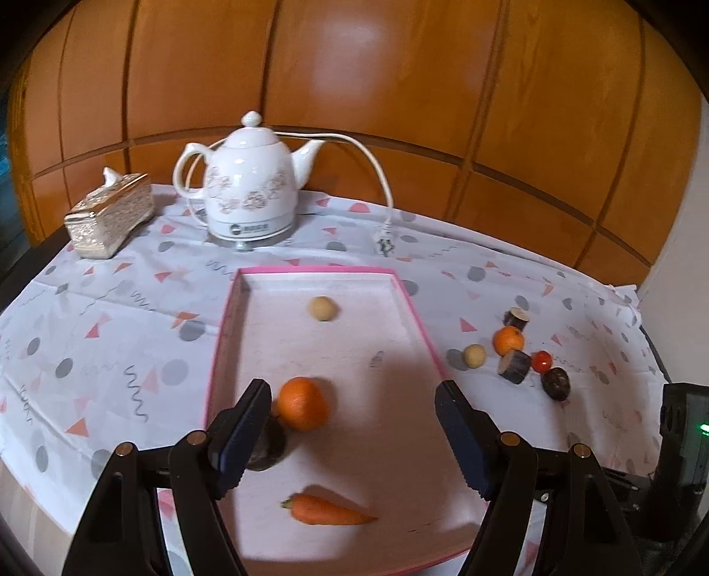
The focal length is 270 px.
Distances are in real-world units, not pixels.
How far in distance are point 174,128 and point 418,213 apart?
553mm

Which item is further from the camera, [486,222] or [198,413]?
[486,222]

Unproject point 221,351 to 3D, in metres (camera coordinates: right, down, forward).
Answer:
(-0.112, 0.037, 0.213)

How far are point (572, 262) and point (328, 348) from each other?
0.648 meters

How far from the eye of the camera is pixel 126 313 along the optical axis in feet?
0.812

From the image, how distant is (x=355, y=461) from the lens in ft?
0.598

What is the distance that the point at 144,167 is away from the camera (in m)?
0.443

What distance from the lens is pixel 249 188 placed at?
0.319 meters

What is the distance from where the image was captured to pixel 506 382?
0.864 feet

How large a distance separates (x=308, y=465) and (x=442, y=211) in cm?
48.6

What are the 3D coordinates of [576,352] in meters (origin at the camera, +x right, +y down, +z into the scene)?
(0.368, 0.071, 0.331)

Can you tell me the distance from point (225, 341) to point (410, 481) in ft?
0.641

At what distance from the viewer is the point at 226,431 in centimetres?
7.5

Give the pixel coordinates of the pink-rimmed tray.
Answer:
[417,310]

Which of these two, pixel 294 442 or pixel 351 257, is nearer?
pixel 294 442

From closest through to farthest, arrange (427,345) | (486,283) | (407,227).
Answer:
(427,345), (486,283), (407,227)

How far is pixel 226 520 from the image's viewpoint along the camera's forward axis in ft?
0.422

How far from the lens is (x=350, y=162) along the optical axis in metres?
0.442

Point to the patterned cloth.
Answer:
(111,310)
